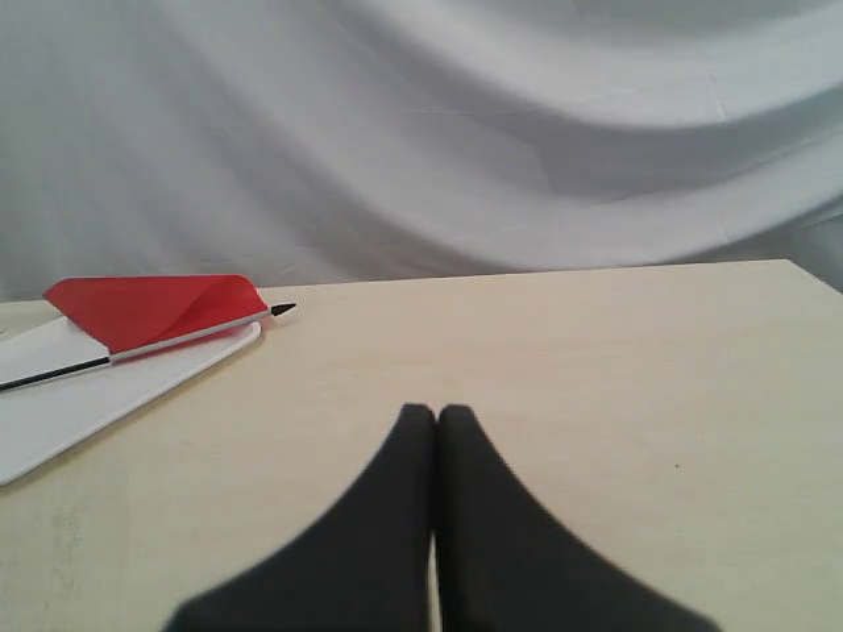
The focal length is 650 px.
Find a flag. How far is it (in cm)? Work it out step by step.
Pixel: (153, 307)
Edges: (69, 319), (267, 314)
Apparent span = √((267 - 69)² + (319 - 314)²) = 198 px
Physical span ≈ 18.1 cm
Distance = focal length · physical span / apparent span = 650 · 18.1 / 198 = 59.4 cm
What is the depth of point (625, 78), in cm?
111.4
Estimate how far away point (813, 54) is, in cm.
112.1
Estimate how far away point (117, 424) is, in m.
0.481
